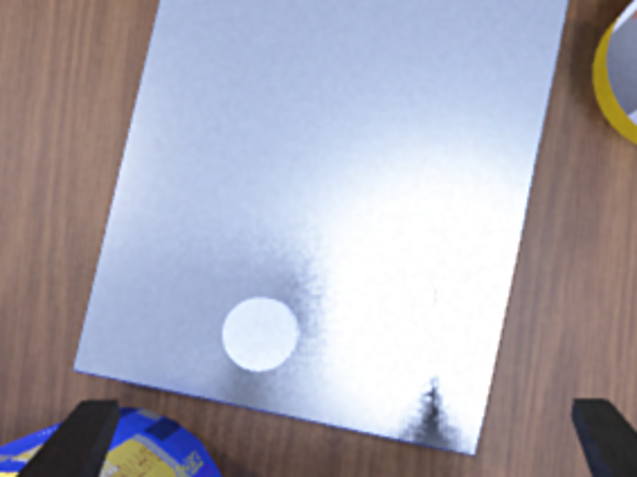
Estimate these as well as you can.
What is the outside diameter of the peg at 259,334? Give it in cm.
Roughly 2.0 cm.
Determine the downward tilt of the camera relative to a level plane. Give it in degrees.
Roughly 85°.
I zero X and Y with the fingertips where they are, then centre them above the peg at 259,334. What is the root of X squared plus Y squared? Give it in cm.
Roughly 2.6 cm.
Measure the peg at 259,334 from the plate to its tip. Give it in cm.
Roughly 1.8 cm.
